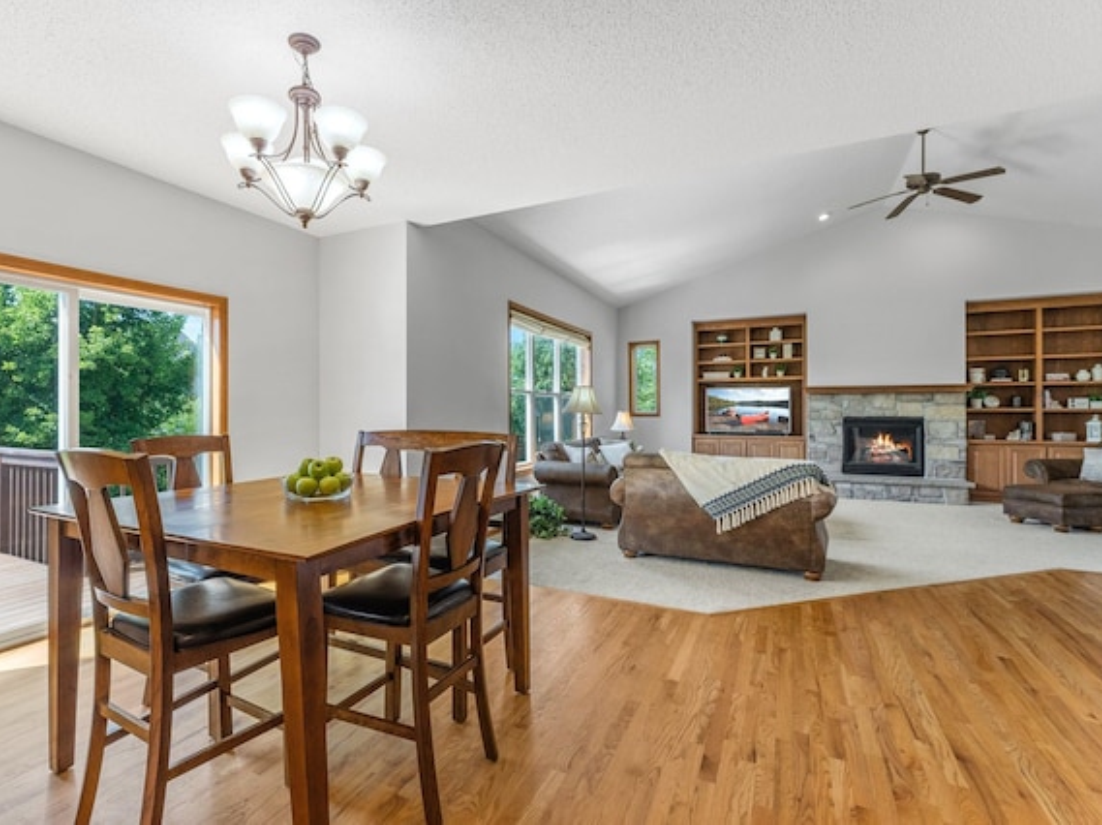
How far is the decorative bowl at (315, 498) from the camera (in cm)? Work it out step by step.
Edge pixels: (286, 498), (351, 494)
Physical size ≈ 22.1 cm
Size in pixels = √((351 − 286)² + (498 − 494)²) = 65 px
Focal length ≈ 600 px
Depth = focal length × physical size ÷ size in pixels = 600 × 22.1 ÷ 65 = 204.0 cm
